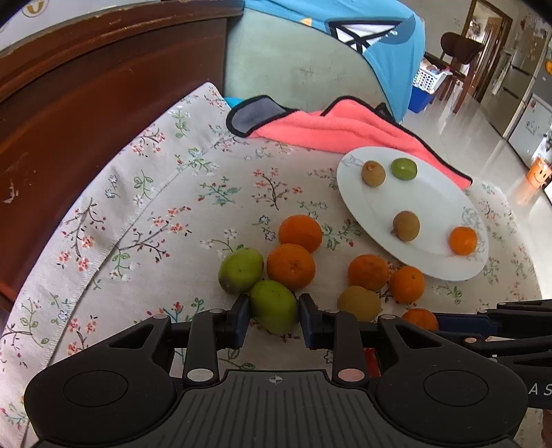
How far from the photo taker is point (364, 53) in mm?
295

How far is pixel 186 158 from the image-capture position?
26.7 cm

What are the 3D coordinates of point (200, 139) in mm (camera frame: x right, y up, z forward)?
(-91, 119, 283)

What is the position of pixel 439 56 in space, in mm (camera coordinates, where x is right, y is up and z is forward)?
(1861, 2092, 1933)

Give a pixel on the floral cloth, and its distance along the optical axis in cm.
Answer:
(145, 214), 21.3 cm

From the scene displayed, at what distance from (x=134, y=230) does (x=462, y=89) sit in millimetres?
2675

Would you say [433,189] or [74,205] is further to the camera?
[433,189]

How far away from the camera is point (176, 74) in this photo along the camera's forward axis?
0.254m

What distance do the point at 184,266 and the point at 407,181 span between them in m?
0.275

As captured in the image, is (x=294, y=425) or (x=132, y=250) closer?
(x=294, y=425)

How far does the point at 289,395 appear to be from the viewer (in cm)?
5.1

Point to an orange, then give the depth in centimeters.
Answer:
(291, 266), 17.1 centimeters

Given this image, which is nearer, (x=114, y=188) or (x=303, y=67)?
(x=114, y=188)

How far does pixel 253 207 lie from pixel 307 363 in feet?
0.457

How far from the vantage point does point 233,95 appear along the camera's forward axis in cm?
41.7

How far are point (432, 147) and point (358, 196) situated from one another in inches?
49.84

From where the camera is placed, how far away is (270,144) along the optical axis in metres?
0.306

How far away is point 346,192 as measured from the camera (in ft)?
0.799

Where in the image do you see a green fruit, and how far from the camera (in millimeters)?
(274, 306), 144 millimeters

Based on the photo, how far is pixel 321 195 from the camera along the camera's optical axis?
257mm
